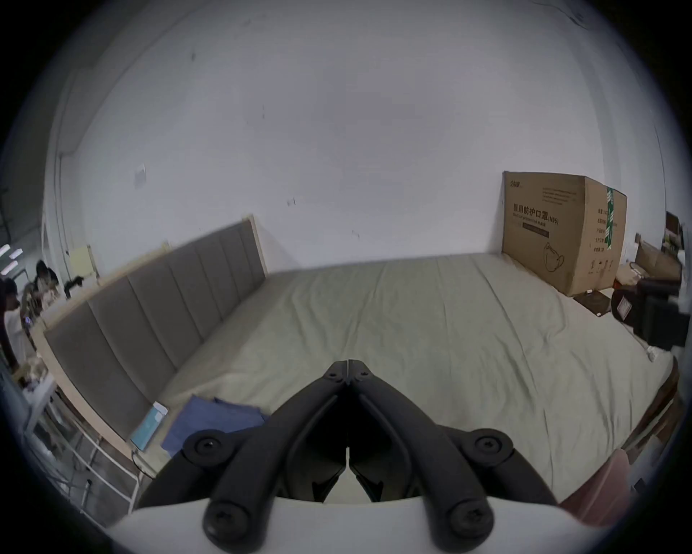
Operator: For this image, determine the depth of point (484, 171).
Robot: 89.8 centimeters
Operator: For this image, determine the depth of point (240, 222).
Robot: 98.6 centimeters
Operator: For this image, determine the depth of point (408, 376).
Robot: 42.7 centimeters
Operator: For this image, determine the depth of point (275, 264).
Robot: 124.6 centimeters
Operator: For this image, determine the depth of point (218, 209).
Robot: 111.8 centimeters
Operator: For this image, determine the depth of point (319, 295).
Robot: 86.9 centimeters
